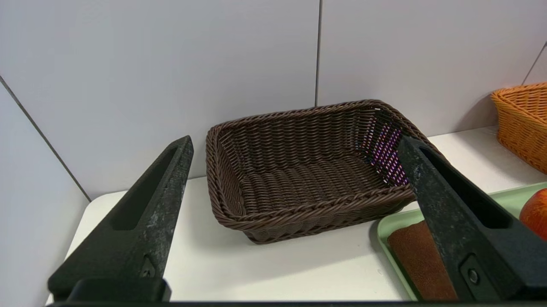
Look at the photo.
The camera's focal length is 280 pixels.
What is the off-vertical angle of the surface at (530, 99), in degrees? 19
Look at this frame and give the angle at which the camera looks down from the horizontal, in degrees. 39
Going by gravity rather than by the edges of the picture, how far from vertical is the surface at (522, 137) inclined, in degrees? 17
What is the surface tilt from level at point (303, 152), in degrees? 80
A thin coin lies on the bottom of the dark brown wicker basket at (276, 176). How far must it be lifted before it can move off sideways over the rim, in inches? 3.8
